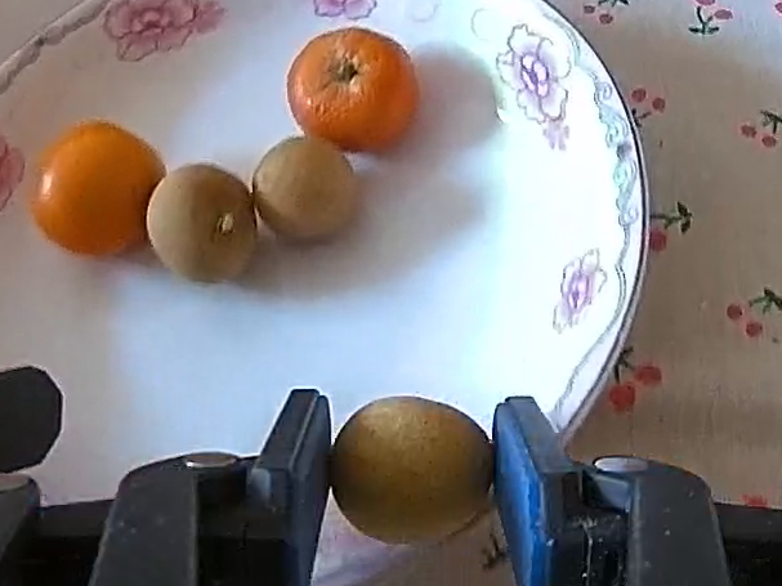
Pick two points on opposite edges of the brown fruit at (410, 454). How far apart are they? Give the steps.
Real size ≈ 2.1 cm
Opposite edges: (410, 396), (410, 544)
Size in pixels = 544 - 396 = 148 px
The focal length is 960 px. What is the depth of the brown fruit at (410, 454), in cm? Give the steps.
Depth = focal length * real size / size in pixels = 960 * 2.1 / 148 = 13.6 cm
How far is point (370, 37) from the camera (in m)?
0.246
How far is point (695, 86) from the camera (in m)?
0.261
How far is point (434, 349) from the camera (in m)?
0.221
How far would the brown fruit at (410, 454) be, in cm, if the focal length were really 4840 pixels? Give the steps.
Depth = focal length * real size / size in pixels = 4840 * 2.1 / 148 = 68.7 cm
